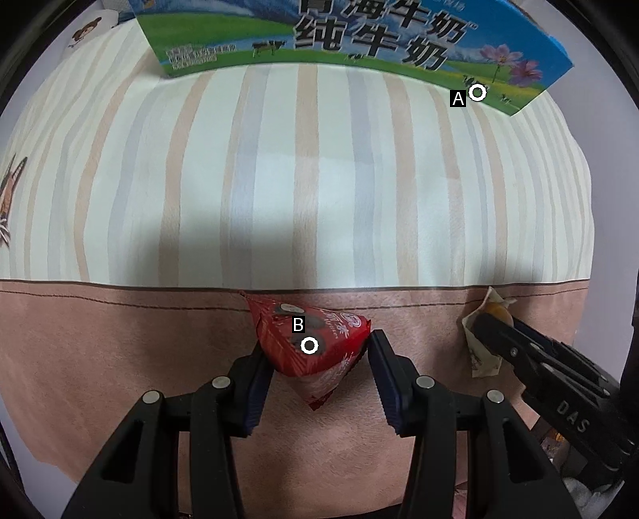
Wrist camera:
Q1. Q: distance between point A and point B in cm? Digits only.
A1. 24

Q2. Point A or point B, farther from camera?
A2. point A

